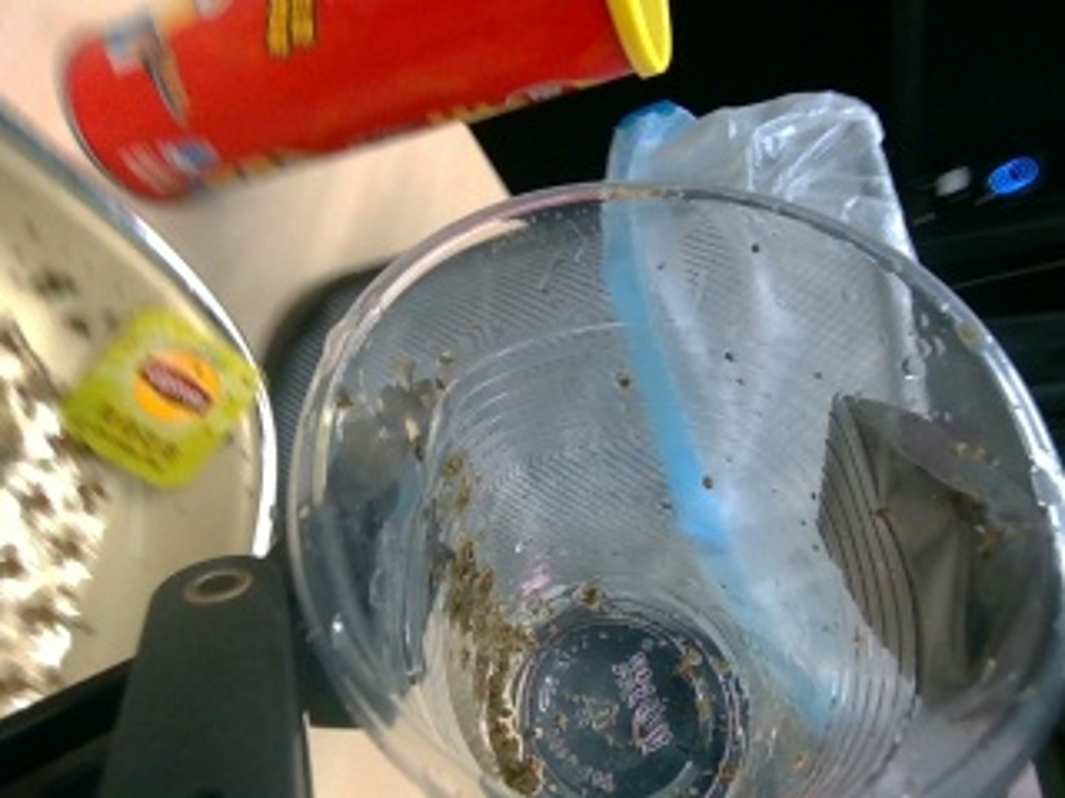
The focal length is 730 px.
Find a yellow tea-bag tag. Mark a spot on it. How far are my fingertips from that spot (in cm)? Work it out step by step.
Where the fingertips would meet: pixel (628, 440), depth ≈ 11.2 cm
Yellow tea-bag tag: pixel (168, 390), depth ≈ 15.0 cm
Forward = object depth - fingertip depth = 15.0 - 11.2 = 3.8 cm
Right of the fingertips ≈ -9.3 cm
Down from the fingertips ≈ -0.8 cm
Distance = √(forward² + right² + down²) = √(3.8² + (-9.3)² + (-0.8)²) = 10.1 cm
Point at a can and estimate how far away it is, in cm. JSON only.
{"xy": [221, 91], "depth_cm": 24.6}
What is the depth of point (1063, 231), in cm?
139.4
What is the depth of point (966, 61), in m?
1.085
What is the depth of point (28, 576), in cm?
13.5
